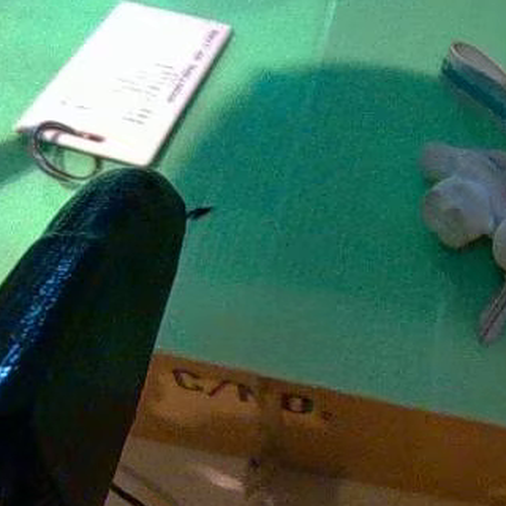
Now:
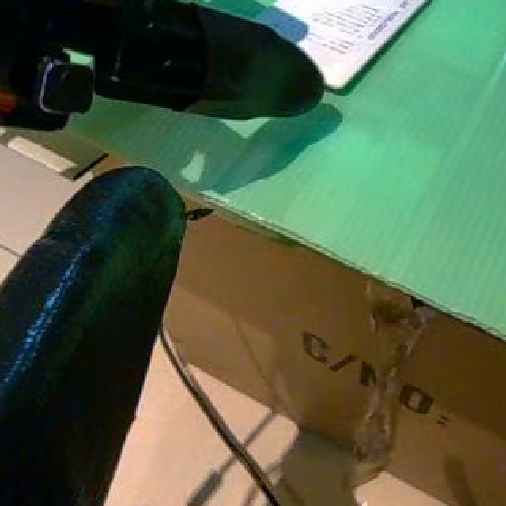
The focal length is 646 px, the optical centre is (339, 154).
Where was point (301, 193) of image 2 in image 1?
hidden
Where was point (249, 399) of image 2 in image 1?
hidden
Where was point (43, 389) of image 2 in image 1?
on the gripper
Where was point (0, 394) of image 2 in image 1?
on the gripper
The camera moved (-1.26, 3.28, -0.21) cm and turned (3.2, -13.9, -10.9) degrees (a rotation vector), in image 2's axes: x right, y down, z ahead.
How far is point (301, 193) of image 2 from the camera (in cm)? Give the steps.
In image 1: hidden, so can't triangulate
Depth ≈ 21.1 cm
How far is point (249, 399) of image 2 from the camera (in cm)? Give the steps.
In image 1: hidden, so can't triangulate
Depth ≈ 68.7 cm
